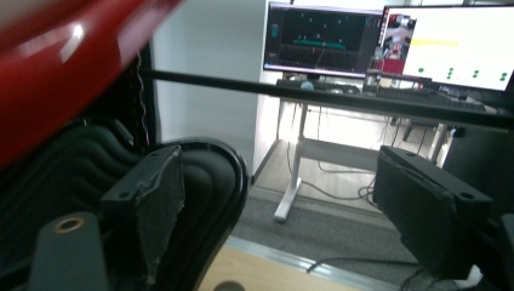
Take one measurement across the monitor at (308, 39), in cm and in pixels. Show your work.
Actual size ≈ 61.3 cm
Endpoints: (266, 36), (375, 45)
Size in the image = sqrt((375 - 266)^2 + (45 - 36)^2) = 109 px
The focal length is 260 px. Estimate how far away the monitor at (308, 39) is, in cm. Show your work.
Depth = focal length * actual size / size in the image = 260 * 61.3 / 109 = 146.2 cm
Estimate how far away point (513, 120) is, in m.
0.780
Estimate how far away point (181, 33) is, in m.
1.621
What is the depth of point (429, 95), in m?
1.315
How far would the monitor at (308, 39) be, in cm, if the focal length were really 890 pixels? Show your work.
Depth = focal length * actual size / size in the image = 890 * 61.3 / 109 = 500.5 cm
